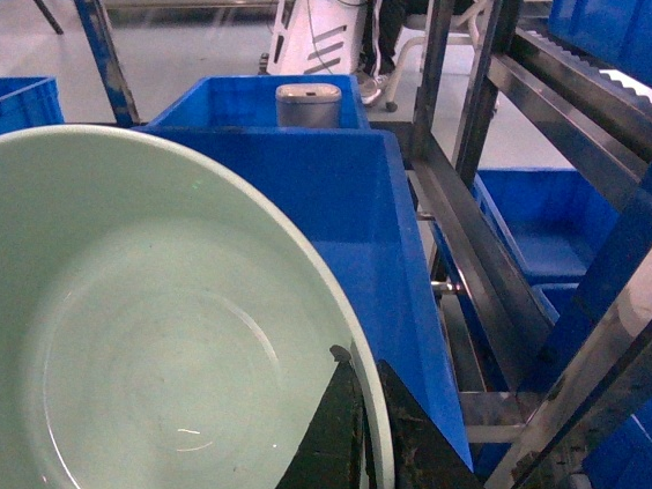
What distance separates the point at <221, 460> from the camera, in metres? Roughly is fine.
It's roughly 0.11 m from the lens.

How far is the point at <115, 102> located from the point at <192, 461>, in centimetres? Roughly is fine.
Roughly 104 cm.

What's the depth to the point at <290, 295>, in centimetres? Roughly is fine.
Its depth is about 10 cm.

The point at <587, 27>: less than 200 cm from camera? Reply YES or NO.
YES

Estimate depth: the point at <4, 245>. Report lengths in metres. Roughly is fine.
Its depth is about 0.10 m.

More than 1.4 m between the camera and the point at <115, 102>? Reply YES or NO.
NO

